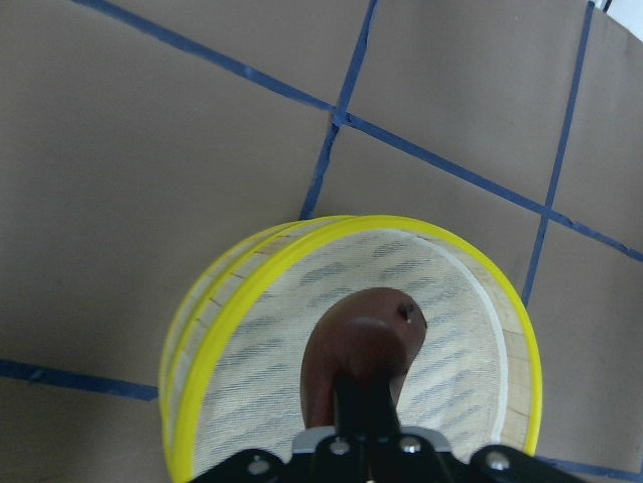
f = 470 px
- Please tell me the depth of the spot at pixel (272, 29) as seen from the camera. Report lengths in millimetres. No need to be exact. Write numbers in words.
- Three hundred eighteen millimetres
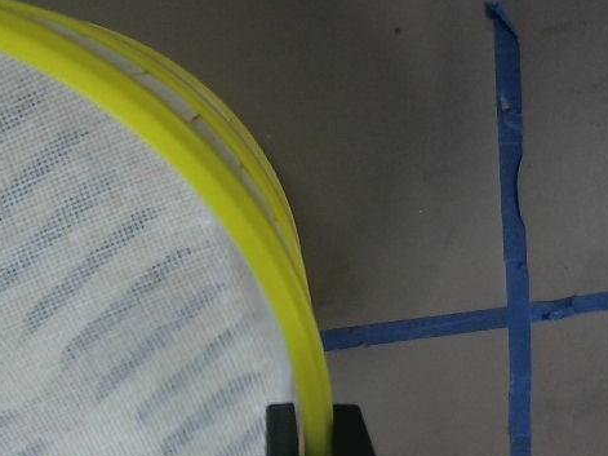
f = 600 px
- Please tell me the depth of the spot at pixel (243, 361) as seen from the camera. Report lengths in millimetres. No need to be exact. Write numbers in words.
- One hundred eighty-six millimetres
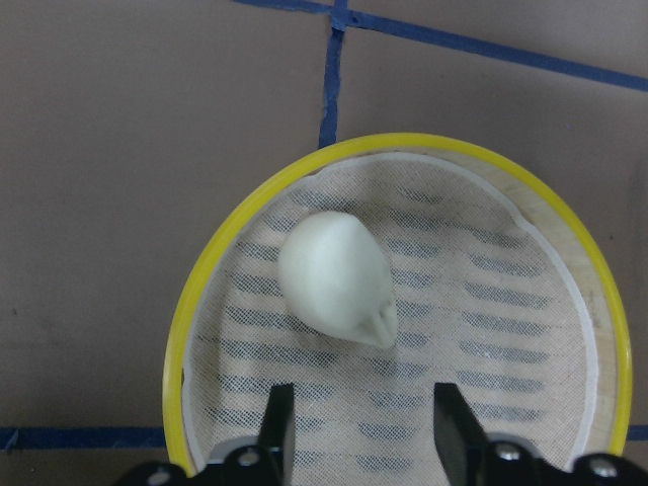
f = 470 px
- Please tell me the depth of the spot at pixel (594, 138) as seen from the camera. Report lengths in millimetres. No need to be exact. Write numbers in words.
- Three hundred sixteen millimetres
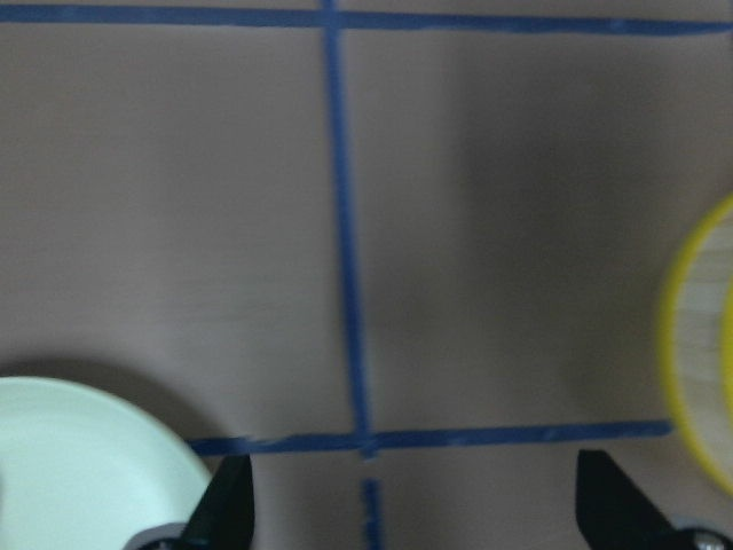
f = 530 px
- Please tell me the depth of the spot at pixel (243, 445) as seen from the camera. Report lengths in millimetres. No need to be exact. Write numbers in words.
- Two hundred eighty-eight millimetres
